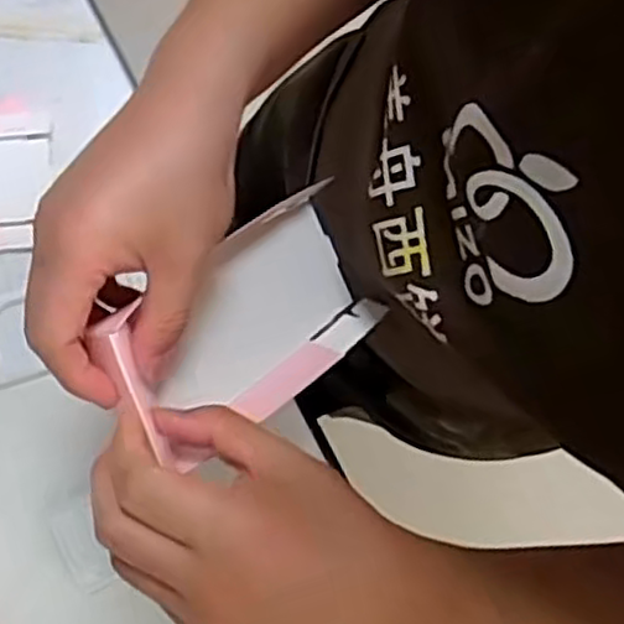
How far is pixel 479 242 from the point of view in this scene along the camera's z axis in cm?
39.0

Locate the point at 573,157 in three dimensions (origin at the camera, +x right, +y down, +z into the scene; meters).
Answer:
(0.097, -0.059, 0.327)

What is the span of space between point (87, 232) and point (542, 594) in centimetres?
24.4

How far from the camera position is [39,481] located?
69.4cm

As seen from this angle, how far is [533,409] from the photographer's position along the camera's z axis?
1.263ft

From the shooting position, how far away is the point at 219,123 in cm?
36.6

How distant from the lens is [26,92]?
707 mm

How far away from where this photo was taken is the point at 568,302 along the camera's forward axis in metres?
0.351

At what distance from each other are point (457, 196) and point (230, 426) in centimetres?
14.9

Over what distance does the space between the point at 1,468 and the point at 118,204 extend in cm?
43.3

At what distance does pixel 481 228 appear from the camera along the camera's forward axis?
387 mm

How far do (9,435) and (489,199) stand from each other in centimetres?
48.8

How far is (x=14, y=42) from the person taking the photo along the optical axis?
711 millimetres

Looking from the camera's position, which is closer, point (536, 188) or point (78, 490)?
point (536, 188)

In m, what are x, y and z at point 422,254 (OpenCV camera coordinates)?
(0.053, -0.030, 0.426)

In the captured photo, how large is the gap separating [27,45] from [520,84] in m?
0.533

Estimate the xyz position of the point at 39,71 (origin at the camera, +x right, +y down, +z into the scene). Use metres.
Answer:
(-0.249, -0.221, 0.712)

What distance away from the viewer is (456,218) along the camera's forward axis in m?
0.400

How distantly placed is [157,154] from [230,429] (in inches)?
5.02
